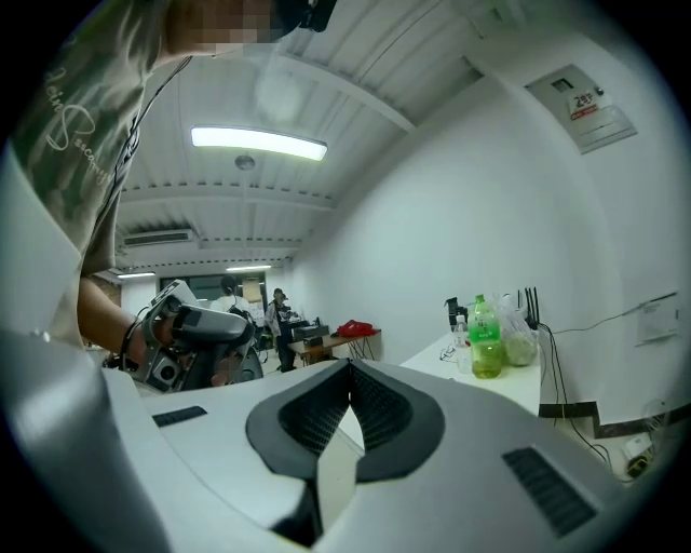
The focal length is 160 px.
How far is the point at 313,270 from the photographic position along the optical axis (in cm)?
338.4

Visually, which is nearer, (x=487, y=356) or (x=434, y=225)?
(x=487, y=356)

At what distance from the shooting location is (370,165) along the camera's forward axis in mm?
1834

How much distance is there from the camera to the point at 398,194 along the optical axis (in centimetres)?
155.0

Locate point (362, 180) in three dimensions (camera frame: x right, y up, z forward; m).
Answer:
(0.170, 1.338, 1.997)

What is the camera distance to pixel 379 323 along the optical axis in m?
1.929

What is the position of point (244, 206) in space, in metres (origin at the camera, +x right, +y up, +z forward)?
(-1.674, 1.166, 2.205)

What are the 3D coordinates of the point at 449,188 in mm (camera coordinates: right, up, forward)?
(825, 756, 1117)

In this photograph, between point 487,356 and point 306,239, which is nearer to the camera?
point 487,356

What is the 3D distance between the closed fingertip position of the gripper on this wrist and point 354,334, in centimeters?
183.4

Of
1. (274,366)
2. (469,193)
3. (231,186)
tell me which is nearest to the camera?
(469,193)

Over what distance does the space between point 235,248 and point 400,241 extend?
3533 millimetres

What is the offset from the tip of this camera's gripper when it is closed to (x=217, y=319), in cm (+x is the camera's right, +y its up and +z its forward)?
(-12.6, 1.4, 2.8)

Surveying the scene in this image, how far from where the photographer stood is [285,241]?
3848mm

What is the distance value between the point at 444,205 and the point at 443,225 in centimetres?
16.7

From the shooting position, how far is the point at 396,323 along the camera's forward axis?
5.622 feet

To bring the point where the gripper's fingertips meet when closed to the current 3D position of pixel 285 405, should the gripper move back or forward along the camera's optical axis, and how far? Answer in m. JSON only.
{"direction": "back", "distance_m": 0.053}

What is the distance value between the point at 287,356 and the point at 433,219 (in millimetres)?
3009

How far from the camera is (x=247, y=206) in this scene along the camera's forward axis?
229.2cm

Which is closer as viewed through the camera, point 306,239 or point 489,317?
point 489,317

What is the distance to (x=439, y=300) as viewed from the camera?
51.01 inches

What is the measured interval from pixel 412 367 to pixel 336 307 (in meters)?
2.118

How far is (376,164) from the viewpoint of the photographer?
5.746 ft

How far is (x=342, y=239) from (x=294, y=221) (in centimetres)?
131.0

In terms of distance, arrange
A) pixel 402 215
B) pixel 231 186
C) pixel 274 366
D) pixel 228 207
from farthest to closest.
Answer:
pixel 274 366
pixel 228 207
pixel 231 186
pixel 402 215

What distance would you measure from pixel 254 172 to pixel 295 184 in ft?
1.967

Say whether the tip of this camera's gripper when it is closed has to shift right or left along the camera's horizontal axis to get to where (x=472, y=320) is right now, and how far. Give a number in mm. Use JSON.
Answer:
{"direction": "right", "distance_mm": 422}
